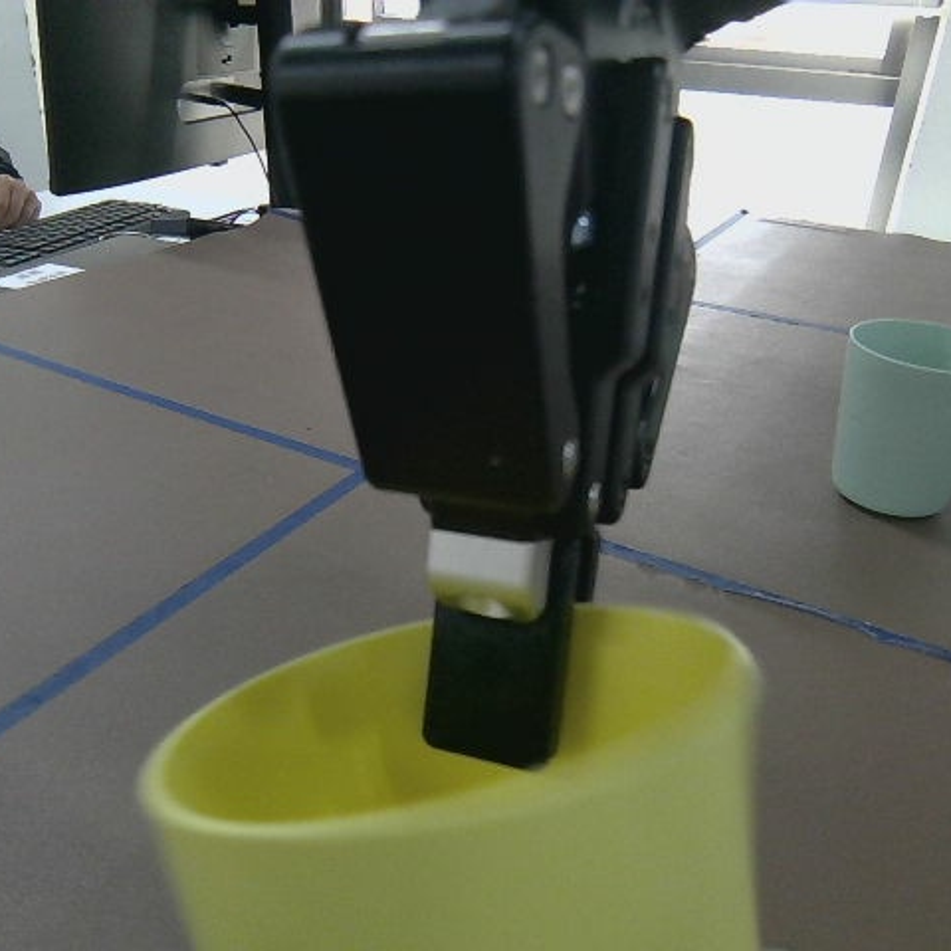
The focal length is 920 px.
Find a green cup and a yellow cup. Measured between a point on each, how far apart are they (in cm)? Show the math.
Green cup: at (922, 385), depth ≈ 42.2 cm
Yellow cup: at (319, 831), depth ≈ 9.6 cm
Gap in the image plane ≈ 24.4 cm
Depth gap = 42.2 - 9.6 = 32.6 cm
Total distance = √(gap in the image plane² + depth gap²) = √(24.4² + 32.6²) = 40.7 cm
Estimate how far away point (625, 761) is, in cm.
10.1
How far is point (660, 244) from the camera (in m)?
0.155
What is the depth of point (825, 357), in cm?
66.7
